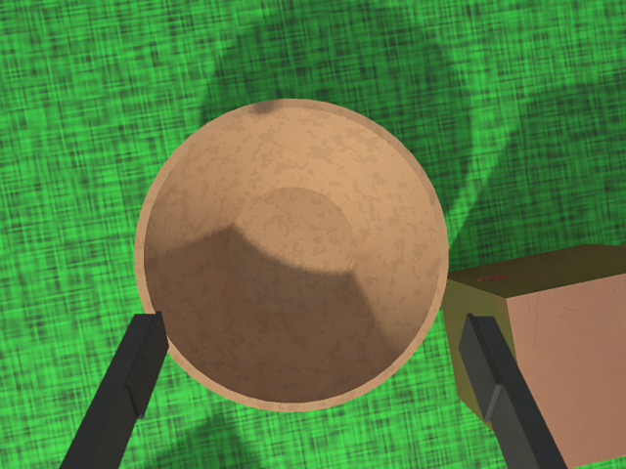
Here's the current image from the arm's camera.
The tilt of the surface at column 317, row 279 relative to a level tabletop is 0 deg.
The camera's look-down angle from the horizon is 86 deg.
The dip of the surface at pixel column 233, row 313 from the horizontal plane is 53 deg.
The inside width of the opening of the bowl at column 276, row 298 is 0.108 m.
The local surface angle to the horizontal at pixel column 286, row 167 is 53 deg.
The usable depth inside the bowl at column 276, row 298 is 0.039 m.
